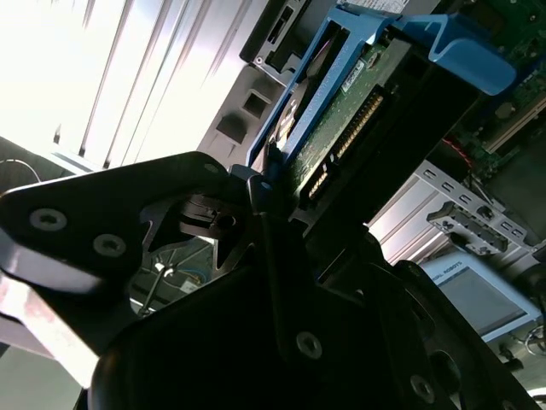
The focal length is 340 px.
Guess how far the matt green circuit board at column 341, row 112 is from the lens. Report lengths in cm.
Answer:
12.4
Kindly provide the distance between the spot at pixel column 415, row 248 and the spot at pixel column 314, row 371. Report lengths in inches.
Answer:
21.5
